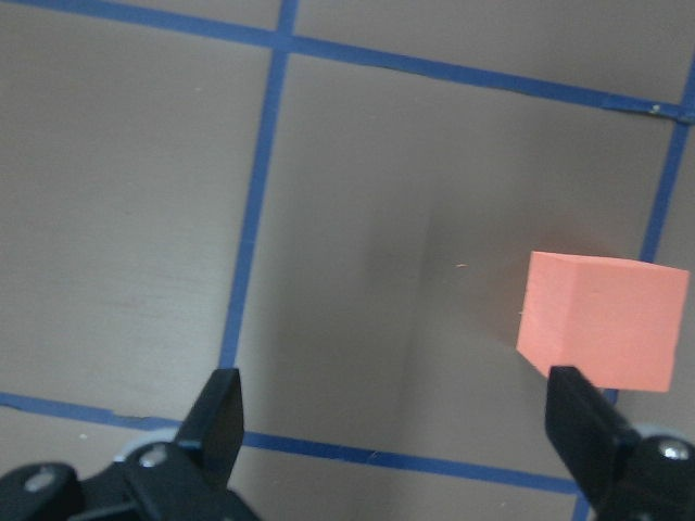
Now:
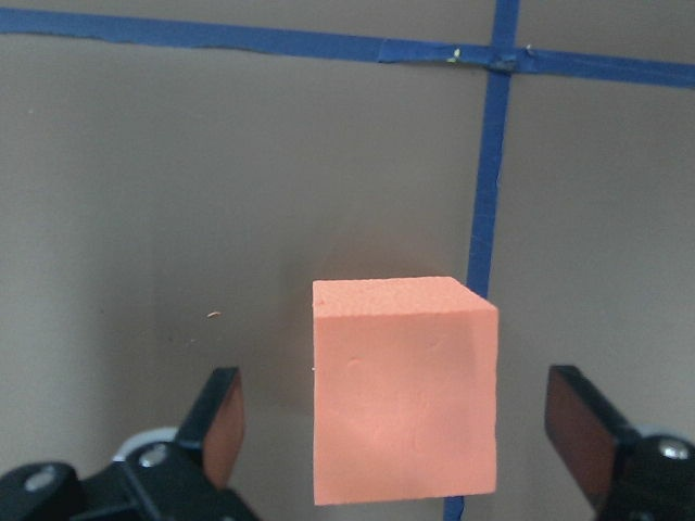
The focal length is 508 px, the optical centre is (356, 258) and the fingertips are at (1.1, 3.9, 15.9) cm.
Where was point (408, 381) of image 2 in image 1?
[626, 311]
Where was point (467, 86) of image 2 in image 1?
[658, 130]
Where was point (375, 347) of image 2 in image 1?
[609, 286]
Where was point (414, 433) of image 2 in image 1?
[624, 345]
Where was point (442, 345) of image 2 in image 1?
[651, 291]
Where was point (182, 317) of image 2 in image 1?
[440, 265]
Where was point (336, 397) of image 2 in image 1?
[579, 315]
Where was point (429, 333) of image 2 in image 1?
[643, 282]
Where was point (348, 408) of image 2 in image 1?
[585, 323]
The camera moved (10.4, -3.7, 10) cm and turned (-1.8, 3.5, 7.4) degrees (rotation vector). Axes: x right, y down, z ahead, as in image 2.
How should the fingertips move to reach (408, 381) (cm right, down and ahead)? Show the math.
Match in image 1: (626, 311)
Lens distortion: small
Corrected for the turn = (626, 311) rotated by (1.8, -3.5, -7.4) degrees = (590, 262)
Disparity in x = 590 - 408 = 182 px
Pixels from centre = 590 - 356 = 234 px
Depth = (focal length * move right - pixels from centre * move ahead) / disparity = (508 * 10.4 - 234 * 10) / 182 = (5283.2 - 2340) / 182 = 2943.2 / 182 = 16.2 cm
Right of the camera = (x - centre x) * depth / focal length = (408 - 356) * 16.2 / 508 = 1.7 cm
Down from the camera = (y - centre y) * depth / focal length = (381 - 258) * 16.2 / 508 = 3.9 cm
Offset = (right, down, depth) - fingertips = (1.7, 3.9, 16.2) - (1.1, 3.9, 15.9) = (0.6, 0.0, 0.3) cm
Would the fingertips close on that exact spot? yes
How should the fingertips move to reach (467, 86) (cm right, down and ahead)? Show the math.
Match in image 1: (658, 130)
Lens distortion: small
Corrected for the turn = (658, 130) rotated by (1.8, -3.5, -7.4) degrees = (601, 82)
Disparity in x = 601 - 467 = 134 px
Pixels from centre = 601 - 356 = 245 px
Depth = (focal length * move right - pixels from centre * move ahead) / disparity = (508 * 10.4 - 245 * 10) / 134 = (5283.2 - 2450) / 134 = 2833.2 / 134 = 21.1 cm
Right of the camera = (x - centre x) * depth / focal length = (467 - 356) * 21.1 / 508 = 4.6 cm
Down from the camera = (y - centre y) * depth / focal length = (86 - 258) * 21.1 / 508 = -7.1 cm
Offset = (right, down, depth) - fingertips = (4.6, -7.1, 21.1) - (1.1, 3.9, 15.9) = (3.5, -11.0, 5.2) cm
Would the fingertips close on that exact spot? no
